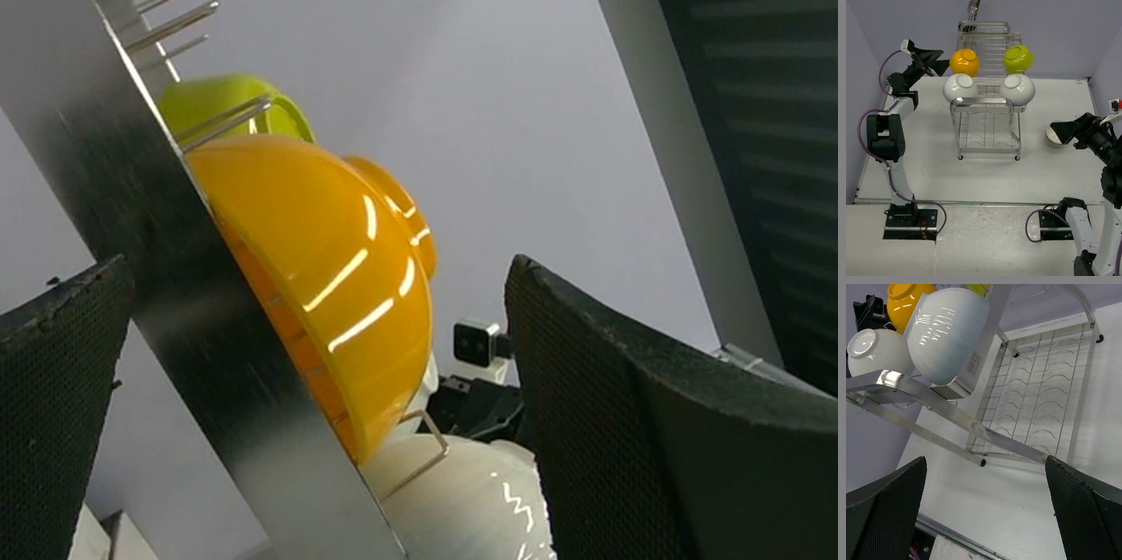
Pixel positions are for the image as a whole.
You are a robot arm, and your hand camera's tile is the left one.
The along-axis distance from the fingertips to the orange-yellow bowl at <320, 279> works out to 1 inch.
